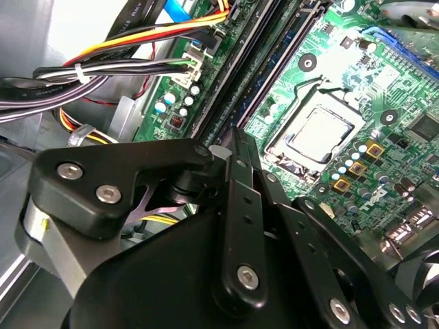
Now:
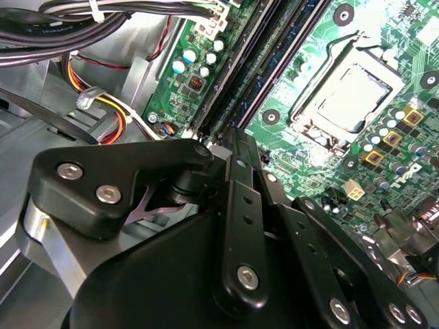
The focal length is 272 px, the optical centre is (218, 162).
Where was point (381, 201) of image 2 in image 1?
[351, 222]
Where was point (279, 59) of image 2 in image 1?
[250, 101]
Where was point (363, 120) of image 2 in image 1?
[330, 153]
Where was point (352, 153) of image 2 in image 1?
[323, 180]
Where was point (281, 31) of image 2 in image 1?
[251, 76]
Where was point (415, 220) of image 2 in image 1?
[384, 239]
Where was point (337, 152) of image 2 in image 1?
[308, 180]
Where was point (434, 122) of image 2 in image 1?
[395, 153]
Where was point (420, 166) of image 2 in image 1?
[386, 192]
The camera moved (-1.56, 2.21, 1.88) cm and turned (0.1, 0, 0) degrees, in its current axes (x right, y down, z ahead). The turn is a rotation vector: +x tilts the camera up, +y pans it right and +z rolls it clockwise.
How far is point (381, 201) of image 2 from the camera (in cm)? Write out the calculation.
Same point in image 1: (351, 222)
Lens distortion: small
Without the rotation = (351, 222) rotated by (-0.1, 0, 0) degrees = (351, 222)
Parallax in x = 351 - 381 = -30 px
Pixels from centre = 351 - 218 = 133 px
Depth = (focal length × move right - pixels from centre × move ahead) / parallax = (272 × (-1.56) - 133 × 1.88) / (-30) = (-424.32 - 250.04) / (-30) = -674.36 / (-30) = 22.5 cm
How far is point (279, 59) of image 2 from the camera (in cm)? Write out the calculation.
Same point in image 1: (250, 101)
Lens distortion: small
Without the rotation = (250, 101) rotated by (-0.1, 0, 0) degrees = (250, 101)
Parallax in y = 101 - 59 = 42 px
Pixels from centre = 101 - 162 = -61 px
Depth = (focal length × move down - pixels from centre × move ahead) / parallax = (272 × 2.21 - (-61) × 1.88) / 42 = (601.12 - (-114.68)) / 42 = 715.8 / 42 = 17.0 cm
